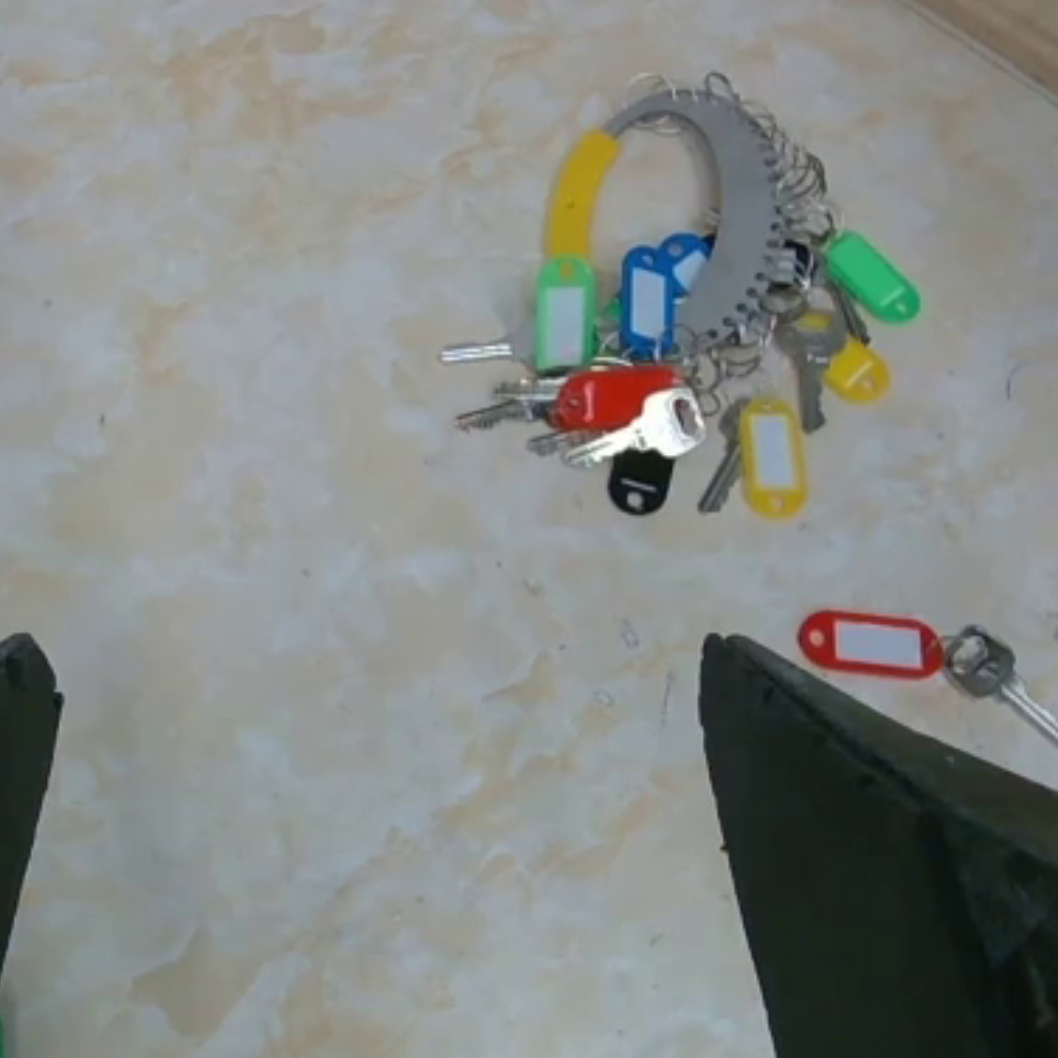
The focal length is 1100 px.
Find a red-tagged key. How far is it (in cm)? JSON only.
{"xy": [853, 642], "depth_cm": 38.8}
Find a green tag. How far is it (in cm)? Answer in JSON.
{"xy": [859, 268], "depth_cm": 44.0}
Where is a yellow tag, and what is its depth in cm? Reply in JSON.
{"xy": [772, 465], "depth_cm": 41.4}
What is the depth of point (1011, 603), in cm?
39.3
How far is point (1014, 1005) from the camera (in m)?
0.075
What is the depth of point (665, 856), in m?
0.365
